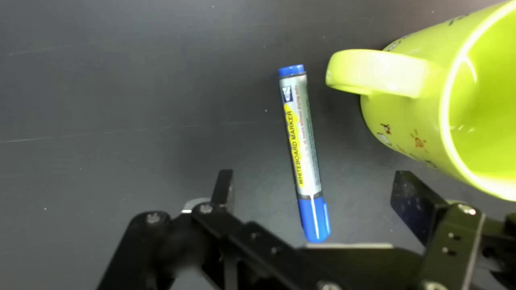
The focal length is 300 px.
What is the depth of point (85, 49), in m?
0.201
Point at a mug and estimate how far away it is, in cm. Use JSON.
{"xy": [434, 83], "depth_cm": 12.5}
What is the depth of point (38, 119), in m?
0.210
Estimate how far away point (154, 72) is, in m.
0.205
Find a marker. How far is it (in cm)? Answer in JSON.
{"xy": [292, 73], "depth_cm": 19.0}
